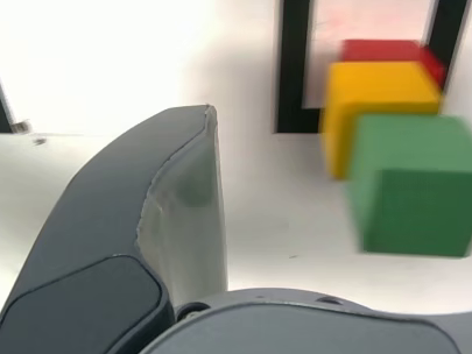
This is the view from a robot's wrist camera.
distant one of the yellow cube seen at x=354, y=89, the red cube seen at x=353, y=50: the red cube
